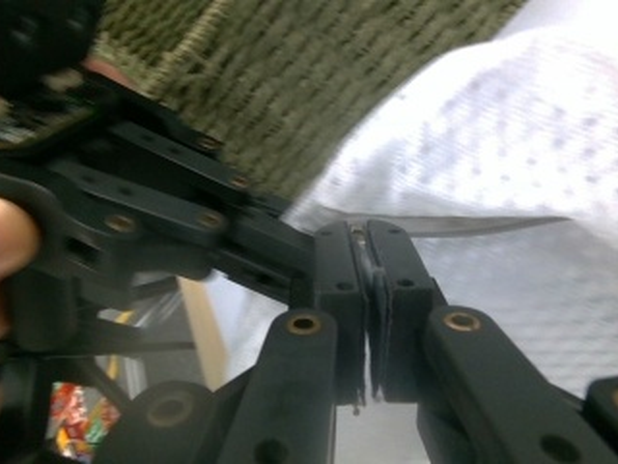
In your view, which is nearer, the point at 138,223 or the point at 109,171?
the point at 138,223

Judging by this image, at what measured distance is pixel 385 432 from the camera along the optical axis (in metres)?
0.18

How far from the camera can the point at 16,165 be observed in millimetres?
103

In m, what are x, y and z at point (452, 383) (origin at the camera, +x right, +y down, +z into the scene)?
(0.021, 0.022, 0.059)

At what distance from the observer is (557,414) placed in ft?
0.16

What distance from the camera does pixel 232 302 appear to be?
0.29m

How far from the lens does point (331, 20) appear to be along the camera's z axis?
19.3 centimetres

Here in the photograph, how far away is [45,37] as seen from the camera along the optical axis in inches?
4.26

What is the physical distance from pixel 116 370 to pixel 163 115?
5.591ft

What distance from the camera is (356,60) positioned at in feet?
0.69

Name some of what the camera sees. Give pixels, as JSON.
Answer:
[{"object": "mesh", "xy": [566, 174]}]

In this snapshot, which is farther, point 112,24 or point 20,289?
point 112,24

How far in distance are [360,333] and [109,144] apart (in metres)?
0.10

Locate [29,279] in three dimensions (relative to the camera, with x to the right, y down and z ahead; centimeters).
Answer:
(-9.2, 1.6, 14.0)

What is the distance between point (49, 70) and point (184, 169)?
4.5 cm

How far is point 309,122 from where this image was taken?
0.719ft
